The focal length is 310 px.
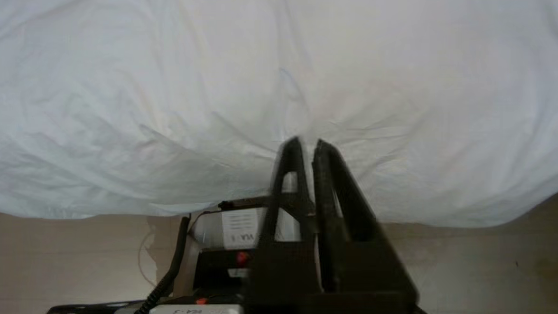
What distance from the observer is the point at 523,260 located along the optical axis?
81.2cm

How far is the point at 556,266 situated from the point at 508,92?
79.1 cm

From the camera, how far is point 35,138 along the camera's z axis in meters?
0.587

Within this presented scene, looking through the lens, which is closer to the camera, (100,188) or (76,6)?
(76,6)

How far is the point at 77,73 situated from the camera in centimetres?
51.4

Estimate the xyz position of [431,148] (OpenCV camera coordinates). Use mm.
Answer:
(176, -10, 348)

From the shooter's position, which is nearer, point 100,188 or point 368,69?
point 368,69

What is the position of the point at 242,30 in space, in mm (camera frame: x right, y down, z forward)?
(-50, -173, 421)

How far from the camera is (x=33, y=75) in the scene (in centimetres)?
55.3

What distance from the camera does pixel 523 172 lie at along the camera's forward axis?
12.87 inches

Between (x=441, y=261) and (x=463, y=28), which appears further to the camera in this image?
(x=441, y=261)

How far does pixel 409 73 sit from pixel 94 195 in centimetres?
73.2

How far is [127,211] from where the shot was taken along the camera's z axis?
31.33 inches

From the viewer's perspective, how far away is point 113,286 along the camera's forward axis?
1.261 m

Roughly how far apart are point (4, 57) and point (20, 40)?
0.046 m

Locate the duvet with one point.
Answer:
(285, 84)

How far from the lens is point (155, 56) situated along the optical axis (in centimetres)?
47.4

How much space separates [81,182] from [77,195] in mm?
89
